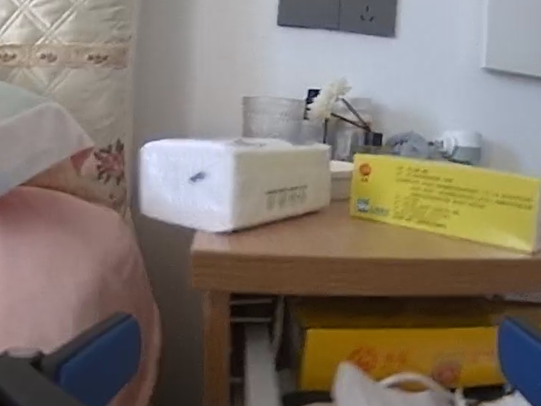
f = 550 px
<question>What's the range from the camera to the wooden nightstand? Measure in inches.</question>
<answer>13.1</answer>
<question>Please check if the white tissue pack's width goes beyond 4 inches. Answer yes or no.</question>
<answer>No</answer>
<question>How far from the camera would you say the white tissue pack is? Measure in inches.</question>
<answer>14.2</answer>
